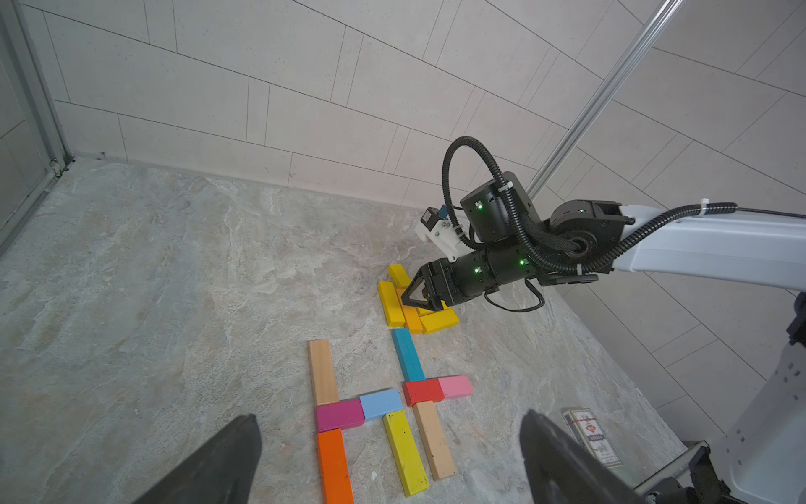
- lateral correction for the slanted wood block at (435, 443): Right.
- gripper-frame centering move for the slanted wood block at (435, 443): 5.8 cm right, 28.0 cm down.
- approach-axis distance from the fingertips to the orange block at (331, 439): 14.3 cm.
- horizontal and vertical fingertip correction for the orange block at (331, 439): 6.9 cm left, 22.9 cm down.
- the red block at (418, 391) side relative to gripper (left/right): Right.
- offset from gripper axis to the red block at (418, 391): 4.0 cm right, 25.8 cm down.
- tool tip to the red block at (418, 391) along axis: 23.1 cm.
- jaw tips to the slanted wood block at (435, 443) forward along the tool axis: 17.1 cm.
